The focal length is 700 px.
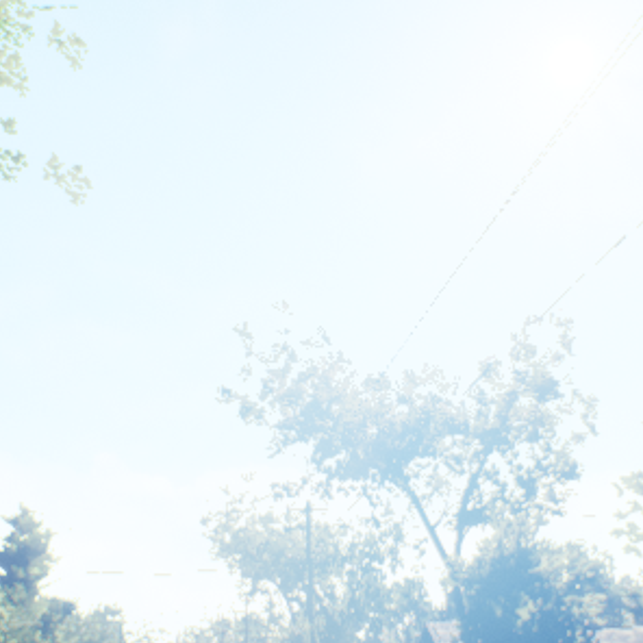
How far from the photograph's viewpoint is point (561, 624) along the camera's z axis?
12.6m

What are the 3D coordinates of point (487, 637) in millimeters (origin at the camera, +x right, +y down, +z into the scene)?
(3362, 6317, 13272)

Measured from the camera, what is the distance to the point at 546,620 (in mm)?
12477

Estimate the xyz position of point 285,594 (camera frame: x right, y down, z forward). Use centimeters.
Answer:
(-312, 2718, 6808)

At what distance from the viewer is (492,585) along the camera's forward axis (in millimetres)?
13672

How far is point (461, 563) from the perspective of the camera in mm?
14152

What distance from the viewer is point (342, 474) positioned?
34659 mm

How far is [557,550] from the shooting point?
13.9 metres

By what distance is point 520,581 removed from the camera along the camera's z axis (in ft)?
45.6

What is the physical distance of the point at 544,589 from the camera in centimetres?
1282

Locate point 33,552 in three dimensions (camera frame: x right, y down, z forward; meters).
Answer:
(-16.24, 13.49, 41.11)

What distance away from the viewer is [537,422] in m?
33.6
